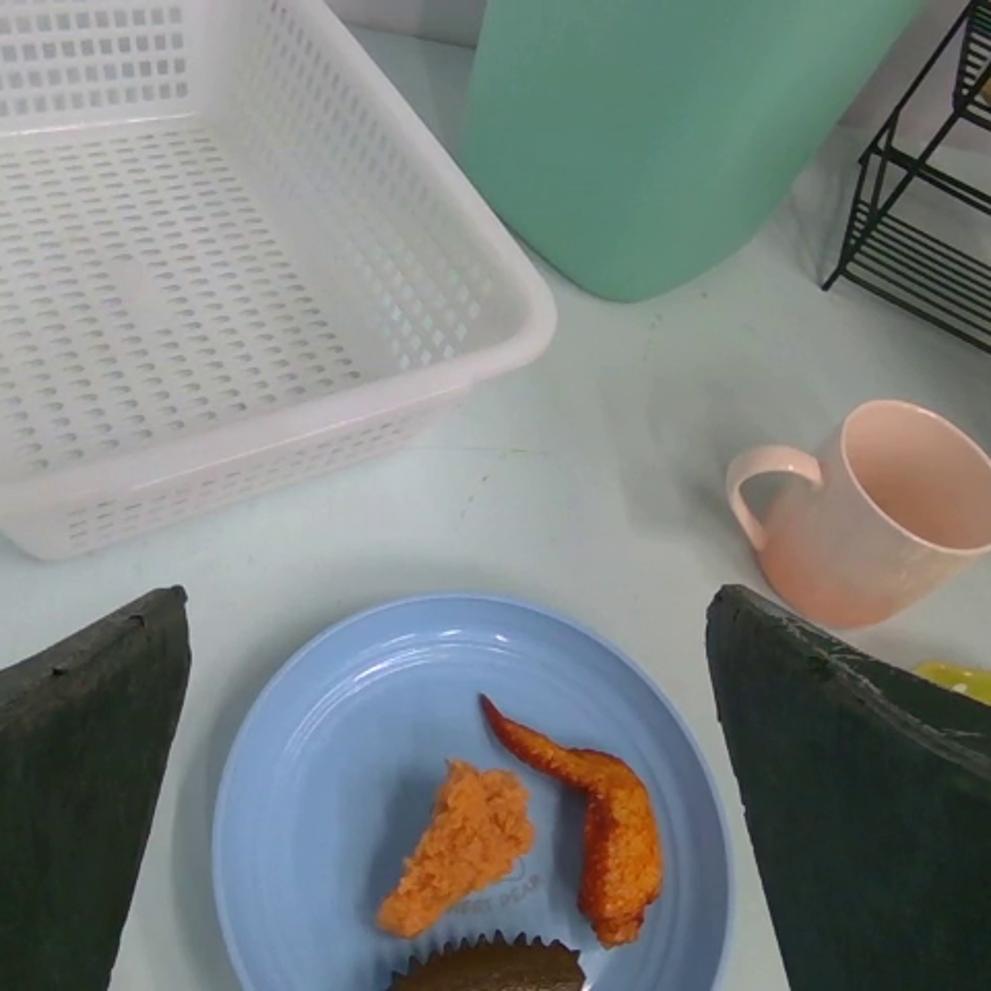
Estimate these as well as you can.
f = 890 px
| the mug located at [878, 556] fingertip range (centimeters) | 31.3 |
| the blue plate located at [368, 707] side relative to gripper (left/right) | left |
| TCP advance needed to reach the blue plate located at [368, 707] (centimeters) | 8.8 |
